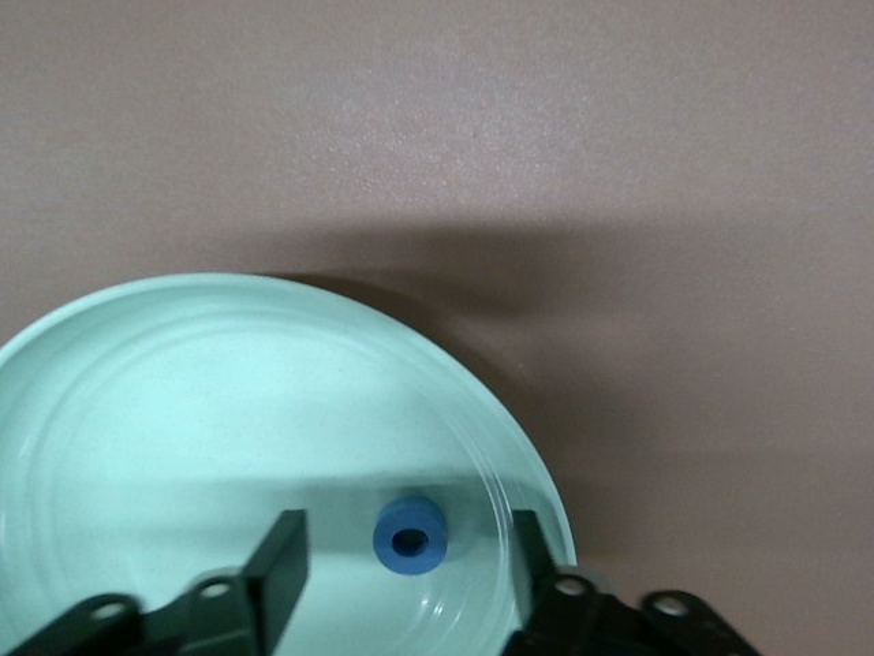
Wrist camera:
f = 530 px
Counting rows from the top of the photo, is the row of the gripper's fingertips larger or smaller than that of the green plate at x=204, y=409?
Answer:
The row number is larger for the gripper's fingertips.
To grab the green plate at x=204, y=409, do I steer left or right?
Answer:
The green plate at x=204, y=409? left.
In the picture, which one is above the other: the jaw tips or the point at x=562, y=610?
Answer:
In the picture, the jaw tips are above the point at x=562, y=610.
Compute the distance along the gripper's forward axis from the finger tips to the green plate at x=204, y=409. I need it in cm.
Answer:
The green plate at x=204, y=409 is 0.6cm ahead.
